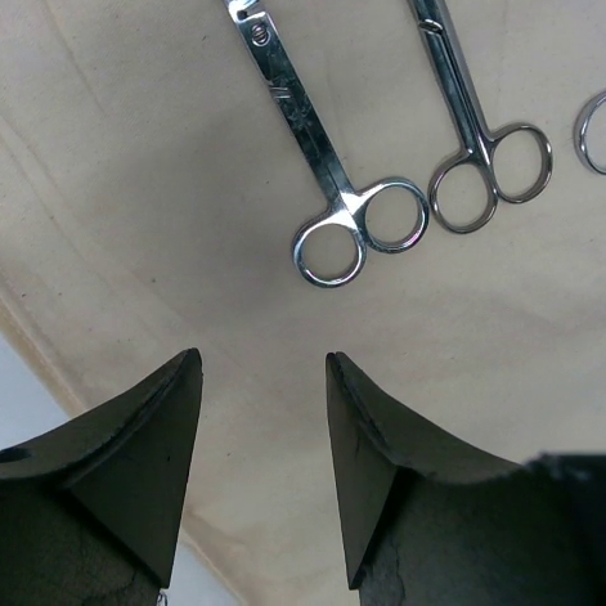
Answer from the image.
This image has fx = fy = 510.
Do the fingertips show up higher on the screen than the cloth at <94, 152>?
No.
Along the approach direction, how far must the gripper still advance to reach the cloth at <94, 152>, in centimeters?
About 5.7cm along the axis.
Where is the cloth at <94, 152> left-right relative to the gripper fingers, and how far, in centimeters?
Just about 5.6cm left.
